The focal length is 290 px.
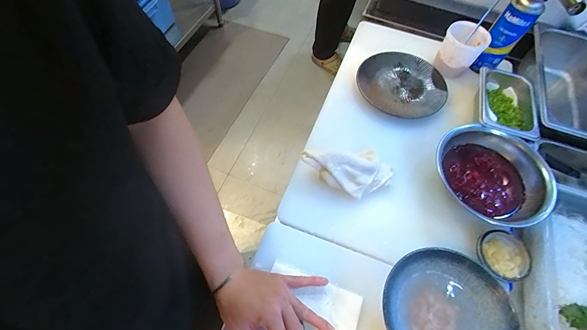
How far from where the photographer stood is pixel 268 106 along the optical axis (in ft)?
6.049

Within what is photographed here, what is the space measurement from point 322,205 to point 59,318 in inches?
14.75

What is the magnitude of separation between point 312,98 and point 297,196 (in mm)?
1294

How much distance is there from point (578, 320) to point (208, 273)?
0.520m

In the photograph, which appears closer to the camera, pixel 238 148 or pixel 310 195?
pixel 310 195

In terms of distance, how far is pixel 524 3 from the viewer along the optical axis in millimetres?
570

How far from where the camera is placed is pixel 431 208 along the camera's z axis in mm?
535

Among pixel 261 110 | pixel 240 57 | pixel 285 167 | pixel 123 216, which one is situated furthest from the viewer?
pixel 240 57

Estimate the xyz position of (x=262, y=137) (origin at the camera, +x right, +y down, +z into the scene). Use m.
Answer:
(-0.187, -0.169, 1.745)

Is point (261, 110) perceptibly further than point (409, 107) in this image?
Yes

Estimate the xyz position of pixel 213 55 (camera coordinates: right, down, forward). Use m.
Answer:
(-0.560, -0.770, 2.030)

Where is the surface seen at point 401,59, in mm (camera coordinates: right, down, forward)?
(261, -253, 695)

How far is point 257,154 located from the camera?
65.96 inches

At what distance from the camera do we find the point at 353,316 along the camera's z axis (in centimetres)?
43.3

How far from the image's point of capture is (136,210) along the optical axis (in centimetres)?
32.1

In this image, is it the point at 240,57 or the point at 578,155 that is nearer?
the point at 578,155

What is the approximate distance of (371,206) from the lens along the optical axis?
20.70 inches

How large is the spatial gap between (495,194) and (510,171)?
3.56 inches

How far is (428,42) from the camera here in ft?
2.434

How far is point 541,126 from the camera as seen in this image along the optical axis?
1.841ft

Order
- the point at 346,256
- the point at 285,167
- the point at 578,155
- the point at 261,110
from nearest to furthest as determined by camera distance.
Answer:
1. the point at 346,256
2. the point at 578,155
3. the point at 285,167
4. the point at 261,110

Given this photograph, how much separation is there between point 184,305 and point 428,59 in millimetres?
708

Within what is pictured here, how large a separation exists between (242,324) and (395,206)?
1.076 ft
